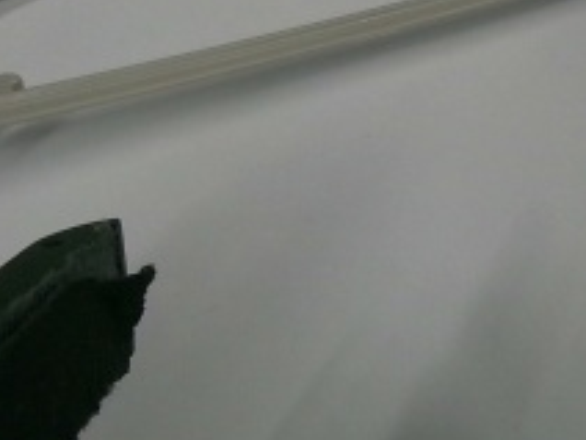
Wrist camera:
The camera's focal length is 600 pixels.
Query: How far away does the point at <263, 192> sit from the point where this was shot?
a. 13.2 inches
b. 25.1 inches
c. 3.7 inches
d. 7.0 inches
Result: d.
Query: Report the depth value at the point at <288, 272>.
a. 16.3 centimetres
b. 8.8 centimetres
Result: a.
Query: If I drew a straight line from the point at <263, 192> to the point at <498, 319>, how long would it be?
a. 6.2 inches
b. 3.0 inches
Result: b.
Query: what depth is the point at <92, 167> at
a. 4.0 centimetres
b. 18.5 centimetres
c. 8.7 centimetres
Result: b.
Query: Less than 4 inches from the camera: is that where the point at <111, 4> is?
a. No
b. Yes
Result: a.
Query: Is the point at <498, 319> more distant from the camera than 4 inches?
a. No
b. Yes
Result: b.
